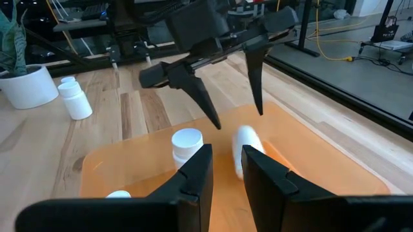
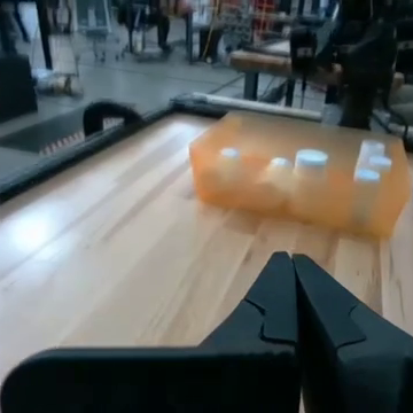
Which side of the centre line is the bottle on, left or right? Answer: right
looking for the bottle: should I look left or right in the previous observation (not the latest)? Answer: left
